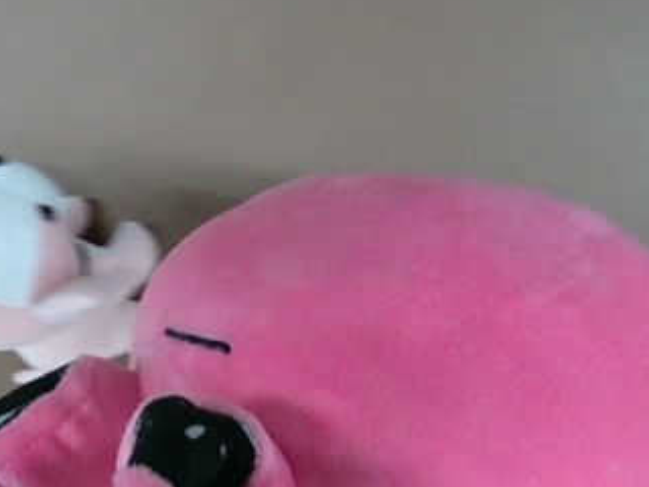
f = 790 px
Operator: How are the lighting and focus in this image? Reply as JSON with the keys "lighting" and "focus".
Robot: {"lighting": "soft and somewhat dim", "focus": "slightly blurry"}
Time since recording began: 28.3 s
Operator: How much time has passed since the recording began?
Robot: 28.3 seconds have passed since the recording began.
Operator: Can you tell how far the point at <254, 471> is from the camera (centimeters)?
Robot: Close to 14.9 cm.
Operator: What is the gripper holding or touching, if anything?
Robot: Can't tell; no gripper clearly visible
Operator: How far into the scene is the pink toy at <461, 406>, counting from the camera (centimeters)?
Robot: I'd say 18.3 cm.
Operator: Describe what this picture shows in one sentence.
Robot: A large, bright pink plush toy with a short dark stitched line fills much of the view, with a smaller white and pale pink plush toy at the left, against a plain greyish-brown background.
Operator: Looking from the camera, how much further away is the point at <268, 35> than the point at <554, 258> (centimeters)?
Robot: Around 31.0 cm deeper.
